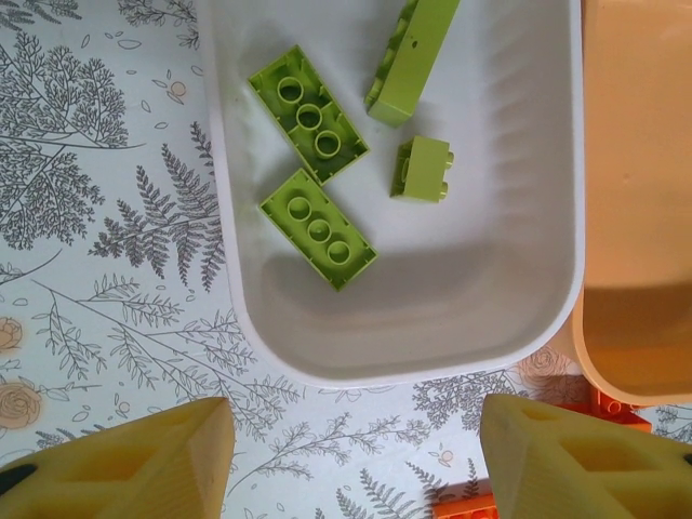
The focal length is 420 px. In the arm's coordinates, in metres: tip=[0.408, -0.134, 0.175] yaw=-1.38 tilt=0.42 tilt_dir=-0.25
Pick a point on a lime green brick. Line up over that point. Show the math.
Lime green brick: at (424, 24)
Where the gripper would land: (304, 301)
Offset right in the image ≈ 0.060 m
Offset up in the image ≈ 0.142 m
Image right, in the arm's axes = (cos(yaw), sin(yaw)) = (cos(-1.38), sin(-1.38)) = (0.190, -0.982)
Image up, in the arm's axes = (-sin(yaw), cos(yaw)) = (0.982, 0.190)
Move = offset right × image right + offset up × image up = 0.060 × (0.190, -0.982) + 0.142 × (0.982, 0.190) = (0.151, -0.032) m
Target = tip + move = (0.408, -0.134) + (0.151, -0.032) = (0.559, -0.166) m
Length of the move = √(0.151² + (-0.032)²) = 0.154 m
Lined up already (within 0.02 m)? 0.154 ≥ 0.02, so no
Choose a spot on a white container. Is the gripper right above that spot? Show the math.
White container: at (471, 283)
Where the gripper would land: (304, 301)
Offset right in the image ≈ 0.102 m
Offset up in the image ≈ 0.007 m
Image right, in the arm's axes = (cos(yaw), sin(yaw)) = (cos(-1.38), sin(-1.38)) = (0.190, -0.982)
Image up, in the arm's axes = (-sin(yaw), cos(yaw)) = (0.982, 0.190)
Move = offset right × image right + offset up × image up = 0.102 × (0.190, -0.982) + 0.007 × (0.982, 0.190) = (0.026, -0.099) m
Target = tip + move = (0.408, -0.134) + (0.026, -0.099) = (0.434, -0.233) m
Length of the move = √(0.026² + (-0.099)²) = 0.102 m
Lined up (within 0.02 m)? 0.102 ≥ 0.02, so no
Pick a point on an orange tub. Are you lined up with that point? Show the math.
Orange tub: at (628, 332)
Where the gripper would land: (304, 301)
Offset right in the image ≈ 0.221 m
Offset up in the image ≈ -0.031 m
Image right, in the arm's axes = (cos(yaw), sin(yaw)) = (cos(-1.38), sin(-1.38)) = (0.190, -0.982)
Image up, in the arm's axes = (-sin(yaw), cos(yaw)) = (0.982, 0.190)
Move = offset right × image right + offset up × image up = 0.221 × (0.190, -0.982) + (-0.031) × (0.982, 0.190) = (0.012, -0.223) m
Target = tip + move = (0.408, -0.134) + (0.012, -0.223) = (0.420, -0.357) m
Length of the move = √(0.012² + (-0.223)²) = 0.223 m
Lined up (within 0.02 m)? 0.223 ≥ 0.02, so no
